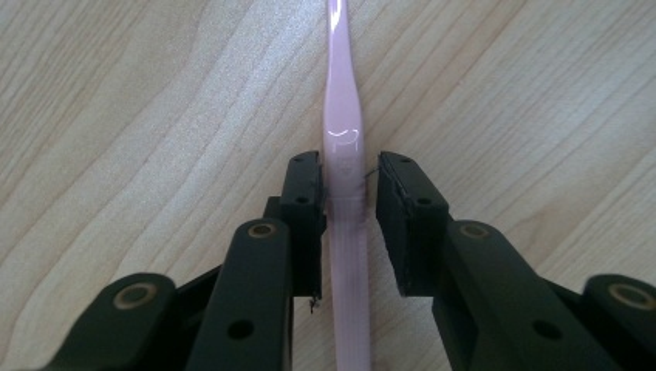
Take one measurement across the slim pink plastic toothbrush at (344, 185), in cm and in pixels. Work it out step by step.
Actual size ≈ 1.1 cm
Edge pixels: (327, 186), (364, 185)
Size in the image = √((364 - 327)² + (186 - 185)²) = 37 px
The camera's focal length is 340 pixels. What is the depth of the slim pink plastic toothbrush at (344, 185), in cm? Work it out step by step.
Distance from the camera = focal length · actual size / size in the image = 340 · 1.1 / 37 = 10.1 cm
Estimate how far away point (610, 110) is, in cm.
11.1
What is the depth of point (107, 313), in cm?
5.5
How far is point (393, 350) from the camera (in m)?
0.13
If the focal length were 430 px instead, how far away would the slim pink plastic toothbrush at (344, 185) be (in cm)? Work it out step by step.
Distance from the camera = focal length · actual size / size in the image = 430 · 1.1 / 37 = 12.8 cm
